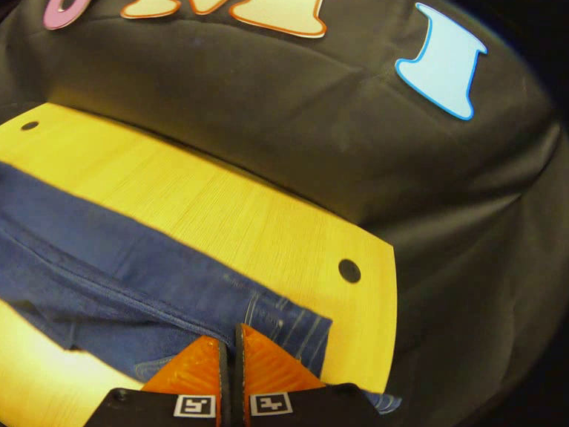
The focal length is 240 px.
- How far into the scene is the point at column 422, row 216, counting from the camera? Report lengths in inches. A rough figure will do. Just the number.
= 19
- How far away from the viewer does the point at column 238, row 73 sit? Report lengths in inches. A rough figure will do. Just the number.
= 13
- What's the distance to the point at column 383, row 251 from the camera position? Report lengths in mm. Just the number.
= 501
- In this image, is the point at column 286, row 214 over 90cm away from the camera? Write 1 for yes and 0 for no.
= 0
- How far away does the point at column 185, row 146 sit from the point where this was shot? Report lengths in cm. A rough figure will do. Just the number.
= 46
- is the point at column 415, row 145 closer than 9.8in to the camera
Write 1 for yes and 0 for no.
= 0
